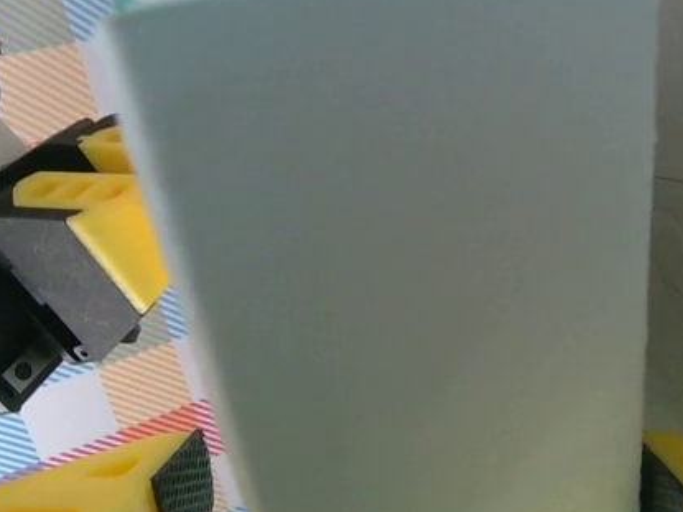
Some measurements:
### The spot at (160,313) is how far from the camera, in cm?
approximately 77.9 cm

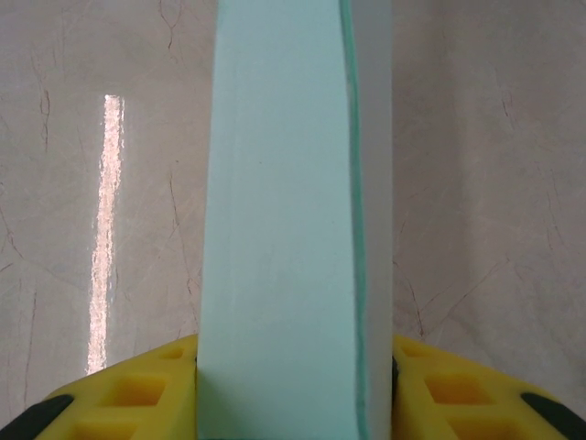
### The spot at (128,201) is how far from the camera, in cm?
approximately 17.7 cm

